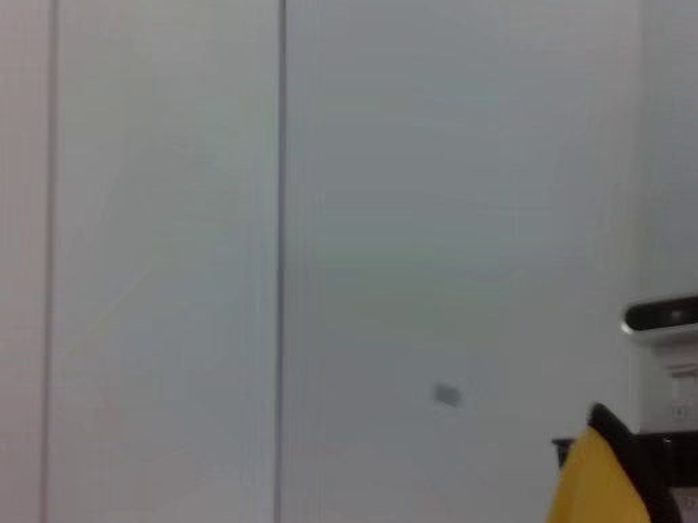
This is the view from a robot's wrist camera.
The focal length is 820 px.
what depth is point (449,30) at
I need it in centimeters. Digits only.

64.4

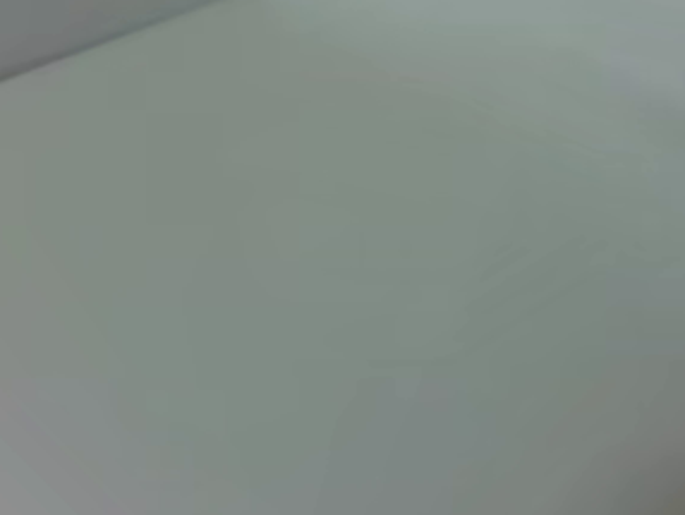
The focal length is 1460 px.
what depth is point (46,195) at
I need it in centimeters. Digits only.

46.9

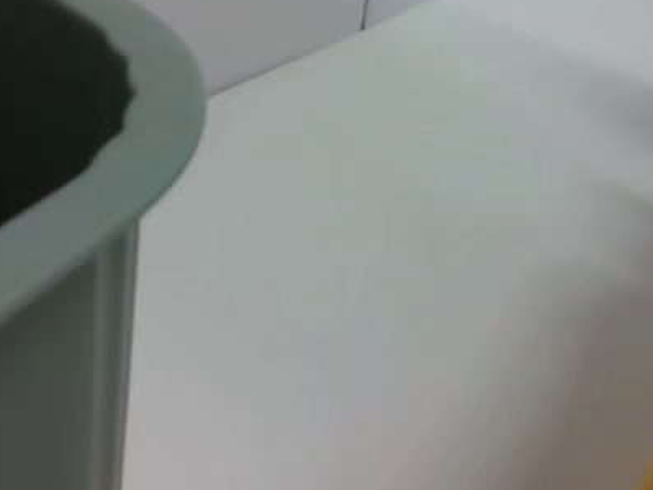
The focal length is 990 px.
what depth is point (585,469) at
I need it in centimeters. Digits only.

33.6

